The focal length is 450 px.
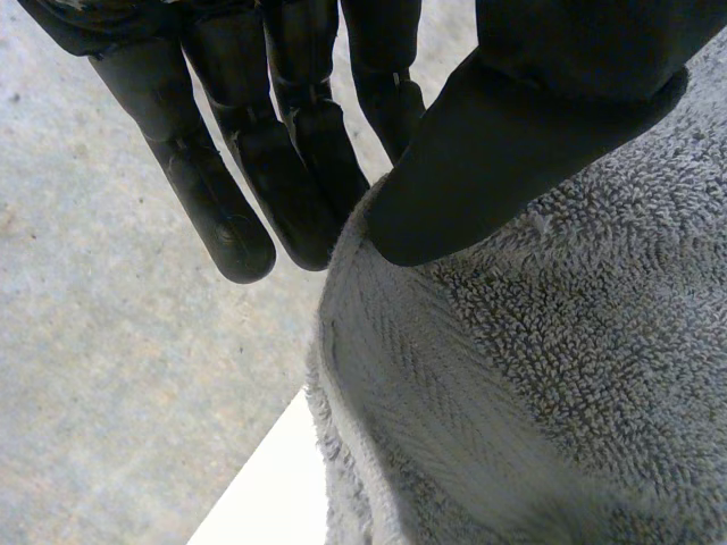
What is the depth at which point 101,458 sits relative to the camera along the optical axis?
53.6 cm

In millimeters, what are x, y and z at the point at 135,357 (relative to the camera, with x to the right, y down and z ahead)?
(-284, 101, 551)

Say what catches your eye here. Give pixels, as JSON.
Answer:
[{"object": "towel", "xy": [534, 375]}]

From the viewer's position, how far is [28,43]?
0.516 metres

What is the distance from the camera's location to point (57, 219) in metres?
0.523

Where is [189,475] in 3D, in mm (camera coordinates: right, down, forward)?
(-226, 257, 571)

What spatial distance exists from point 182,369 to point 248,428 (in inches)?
4.68

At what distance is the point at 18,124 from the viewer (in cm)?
51.1

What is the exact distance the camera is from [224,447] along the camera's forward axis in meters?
0.587

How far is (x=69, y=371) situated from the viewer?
1.724 ft

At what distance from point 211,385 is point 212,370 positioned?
0.019 metres

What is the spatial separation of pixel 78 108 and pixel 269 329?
35.9 centimetres

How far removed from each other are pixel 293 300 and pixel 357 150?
241mm

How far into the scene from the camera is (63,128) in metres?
0.526

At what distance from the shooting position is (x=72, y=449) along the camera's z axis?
525 millimetres
